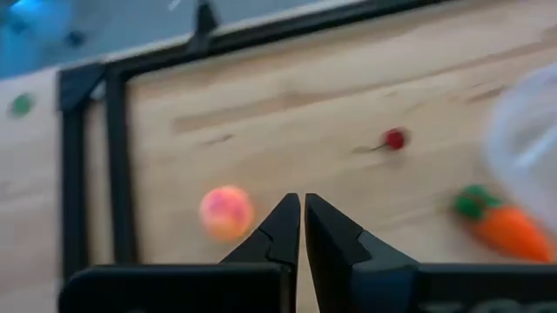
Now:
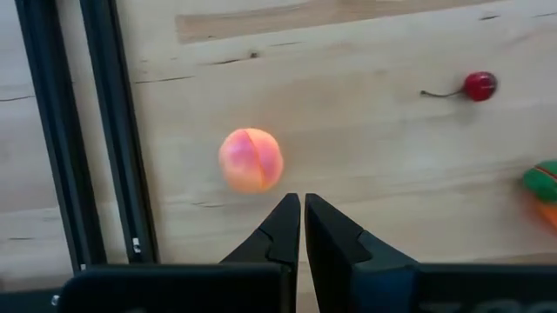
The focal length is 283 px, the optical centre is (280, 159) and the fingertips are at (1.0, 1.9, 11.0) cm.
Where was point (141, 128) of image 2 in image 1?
[138, 201]
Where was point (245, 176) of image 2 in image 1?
[221, 223]
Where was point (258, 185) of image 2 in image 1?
[231, 230]
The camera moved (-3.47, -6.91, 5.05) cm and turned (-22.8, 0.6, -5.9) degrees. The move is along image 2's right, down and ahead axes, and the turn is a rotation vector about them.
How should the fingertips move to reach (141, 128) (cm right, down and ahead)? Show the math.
Match in image 1: (138, 201)
Lens distortion: small
Corrected for the turn = (138, 201) rotated by (22.8, -0.6, 5.9) degrees = (132, 71)
Shift in y = 71 - 128 = -57 px
Pixels from centre = 71 - 159 = -88 px
Depth = (focal length · move down - pixels from centre · move ahead) / shift = (283 · (-6.91) - (-88) · 5.05) / (-57) = (-1955.53 - (-444.4)) / (-57) = -1511.13 / (-57) = 26.5 cm
Right of the camera ≈ -13.2 cm
Down from the camera ≈ -2.9 cm
From the fingertips = (right, down, depth) - fingertips = (-13.2, -2.9, 26.5) - (1.0, 1.9, 11.0) = (-14.2, -4.8, 15.5) cm
Would the fingertips close on that exact spot? no
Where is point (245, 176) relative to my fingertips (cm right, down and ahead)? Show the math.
Match in image 1: (221, 223)
Lens distortion: small
Corrected for the turn = (221, 223) rotated by (22.8, -0.6, 5.9) degrees = (218, 102)
Shift in y = 102 - 176 = -74 px
Pixels from centre = 102 - 159 = -57 px
Depth = (focal length · move down - pixels from centre · move ahead) / shift = (283 · (-6.91) - (-57) · 5.05) / (-74) = (-1955.53 - (-287.85)) / (-74) = -1667.68 / (-74) = 22.5 cm
Right of the camera = (x - centre x) · depth / focal length = (245 - 280) · 22.5 / 283 = -2.8 cm
Down from the camera = (y - centre y) · depth / focal length = (176 - 159) · 22.5 / 283 = 1.4 cm
From the fingertips = (right, down, depth) - fingertips = (-2.8, 1.4, 22.5) - (1.0, 1.9, 11.0) = (-3.8, -0.5, 11.5) cm
Would the fingertips close on that exact spot? no
